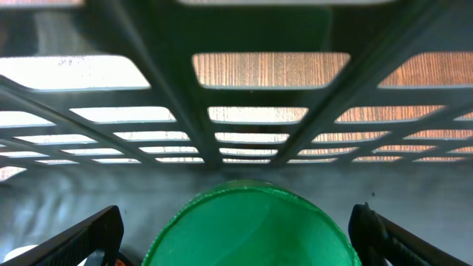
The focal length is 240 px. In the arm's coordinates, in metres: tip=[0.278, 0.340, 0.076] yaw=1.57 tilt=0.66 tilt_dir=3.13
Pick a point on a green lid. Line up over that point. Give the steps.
Green lid: at (247, 224)
Spot straight below the gripper: (234, 218)
Error right in the image: about 0.003 m
Error up in the image: about 0.002 m
Image right, in the arm's axes = (cos(yaw), sin(yaw)) = (cos(1.57), sin(1.57)) = (0.001, 1.000)
Image up, in the arm's axes = (-sin(yaw), cos(yaw)) = (-1.000, 0.001)
Move = error right * image right + error up * image up = 0.003 * (0.001, 1.000) + 0.002 * (-1.000, 0.001) = (-0.002, 0.003) m
New position = tip + move = (0.278, 0.340) + (-0.002, 0.003) = (0.276, 0.343) m
Distance to move = sqrt((-0.002)^2 + 0.003^2) = 0.004 m
Lined up already (within 0.02 m)? 0.004 < 0.02, so yes
